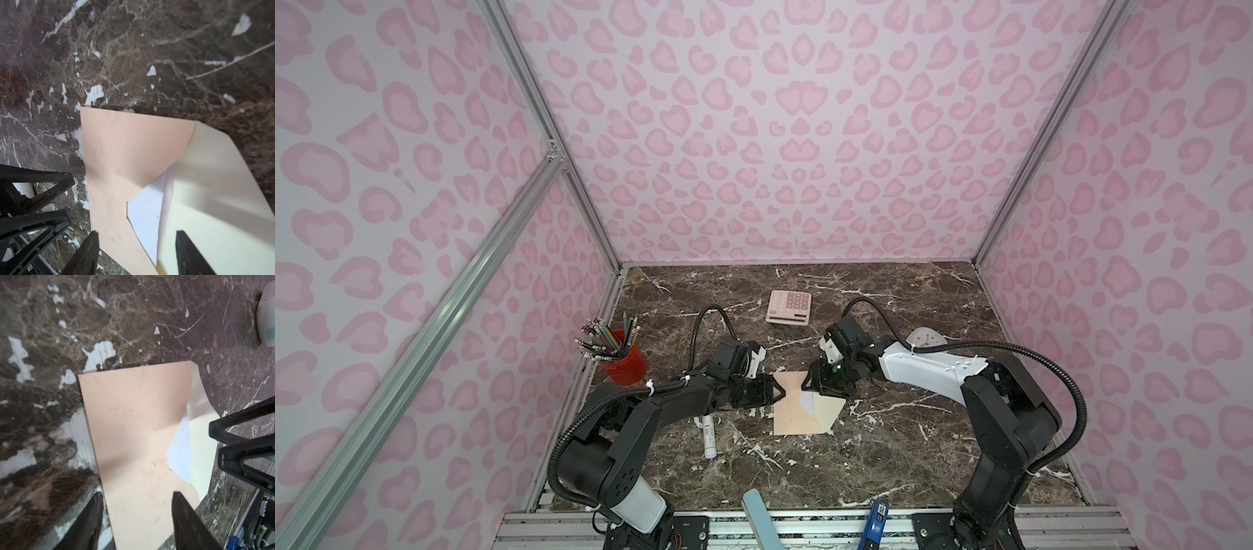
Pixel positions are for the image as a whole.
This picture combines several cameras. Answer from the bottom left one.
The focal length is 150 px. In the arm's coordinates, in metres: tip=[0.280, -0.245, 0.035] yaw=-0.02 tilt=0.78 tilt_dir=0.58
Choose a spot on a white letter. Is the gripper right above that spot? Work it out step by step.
White letter: at (181, 450)
Where the gripper would land: (112, 483)
Error right in the image ≈ 0.085 m
Error up in the image ≈ 0.007 m
Image right, in the arm's axes = (cos(yaw), sin(yaw)) = (cos(-0.02), sin(-0.02)) = (1.000, -0.020)
Image up, in the arm's axes = (-sin(yaw), cos(yaw)) = (0.020, 1.000)
Move = error right × image right + error up × image up = 0.085 × (1.000, -0.020) + 0.007 × (0.020, 1.000) = (0.085, 0.005) m
Target = tip + move = (0.280, -0.245) + (0.085, 0.005) = (0.365, -0.240) m
Distance to move = √(0.085² + 0.005²) = 0.085 m
Lined up (within 0.02 m)? 0.085 ≥ 0.02, so no
